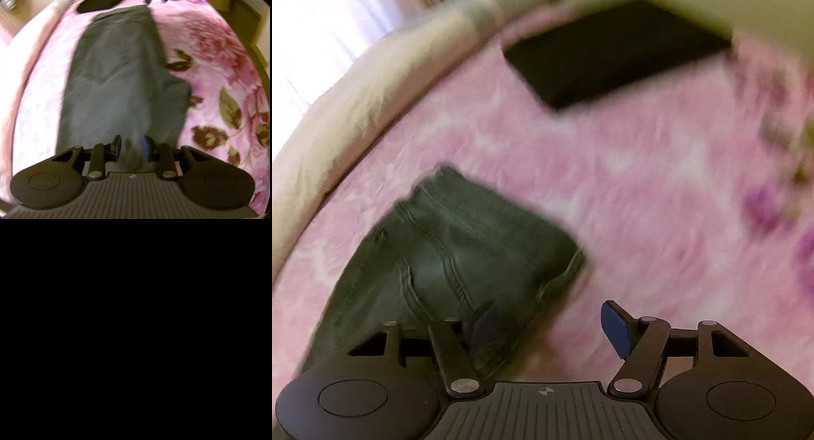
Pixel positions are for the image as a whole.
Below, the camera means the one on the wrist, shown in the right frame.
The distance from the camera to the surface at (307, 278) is 13.6 inches.
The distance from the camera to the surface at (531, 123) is 13.3 inches.
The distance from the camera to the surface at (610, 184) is 10.0 inches.
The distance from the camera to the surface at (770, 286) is 6.2 inches.
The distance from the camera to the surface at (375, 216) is 13.7 inches.
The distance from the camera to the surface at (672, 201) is 8.8 inches.
